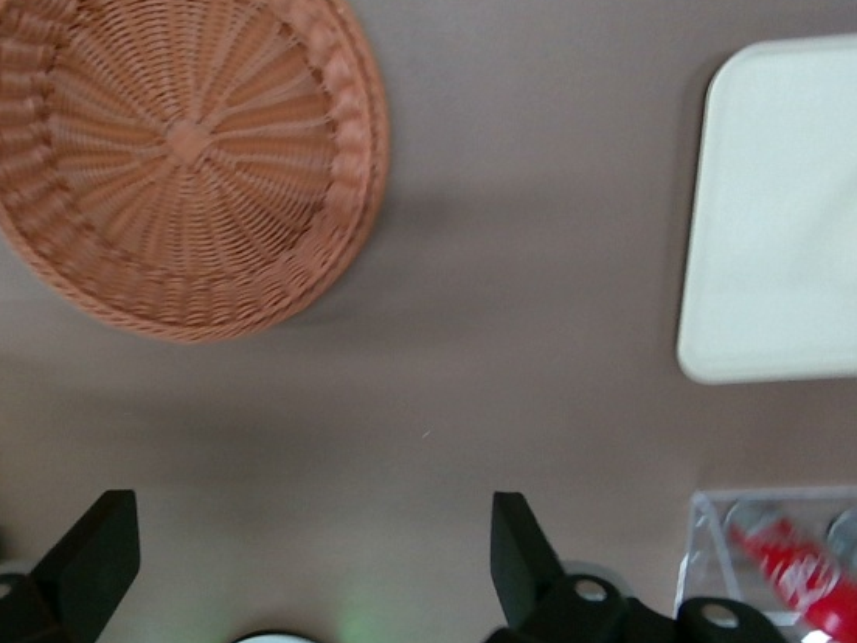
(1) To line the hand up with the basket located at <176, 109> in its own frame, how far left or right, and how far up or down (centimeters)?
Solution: left: 12.7 centimeters, up: 15.1 centimeters
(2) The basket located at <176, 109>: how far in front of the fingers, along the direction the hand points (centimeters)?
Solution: approximately 31.6 centimeters
